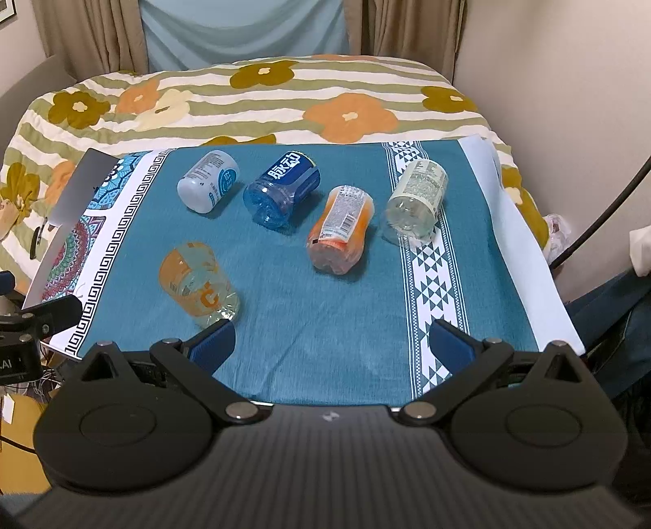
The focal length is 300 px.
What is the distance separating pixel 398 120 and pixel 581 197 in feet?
1.94

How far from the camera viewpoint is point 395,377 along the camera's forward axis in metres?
0.27

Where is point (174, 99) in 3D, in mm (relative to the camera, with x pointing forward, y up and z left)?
(955, 579, 597)

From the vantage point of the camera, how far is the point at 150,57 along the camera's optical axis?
124.8 centimetres

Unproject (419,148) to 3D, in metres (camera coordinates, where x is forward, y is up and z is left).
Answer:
(0.479, 0.171, -0.152)

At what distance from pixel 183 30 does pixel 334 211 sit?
1613mm

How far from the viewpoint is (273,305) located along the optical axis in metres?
0.32

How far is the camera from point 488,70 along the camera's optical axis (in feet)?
3.13

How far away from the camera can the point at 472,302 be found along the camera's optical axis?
31.3cm

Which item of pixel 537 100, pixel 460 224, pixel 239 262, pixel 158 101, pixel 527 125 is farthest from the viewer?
pixel 158 101

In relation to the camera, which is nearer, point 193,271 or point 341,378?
point 193,271

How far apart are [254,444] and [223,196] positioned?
1.333 ft

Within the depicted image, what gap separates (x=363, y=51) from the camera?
1316mm

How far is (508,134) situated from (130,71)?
186.1 cm

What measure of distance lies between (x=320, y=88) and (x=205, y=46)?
89.5 centimetres

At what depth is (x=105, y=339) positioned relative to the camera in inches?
11.12

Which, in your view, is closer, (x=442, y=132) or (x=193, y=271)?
(x=193, y=271)

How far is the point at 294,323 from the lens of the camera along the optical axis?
1.000ft

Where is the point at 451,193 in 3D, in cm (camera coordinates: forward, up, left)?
(41.4, 8.3, -17.9)

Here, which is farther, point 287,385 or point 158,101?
point 158,101

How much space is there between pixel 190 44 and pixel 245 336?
5.481 ft

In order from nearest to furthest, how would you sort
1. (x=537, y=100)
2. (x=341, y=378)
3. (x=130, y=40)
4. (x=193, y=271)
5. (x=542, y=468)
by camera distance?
(x=542, y=468)
(x=193, y=271)
(x=341, y=378)
(x=537, y=100)
(x=130, y=40)

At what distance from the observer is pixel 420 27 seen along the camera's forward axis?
115.6 cm
